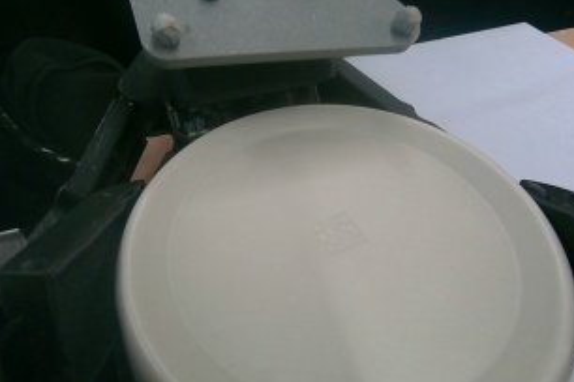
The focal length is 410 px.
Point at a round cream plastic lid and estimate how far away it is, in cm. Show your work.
Pixel: (344, 268)
Edge pixels: (120, 252), (561, 252)
Span in pixels = 561 − 120 = 441 px
Actual span ≈ 7.8 cm
Distance = focal length × actual span / span in pixels = 410 × 7.8 / 441 = 7.3 cm
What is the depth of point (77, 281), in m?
0.064
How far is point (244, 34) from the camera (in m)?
0.087
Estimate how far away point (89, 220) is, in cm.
7.4
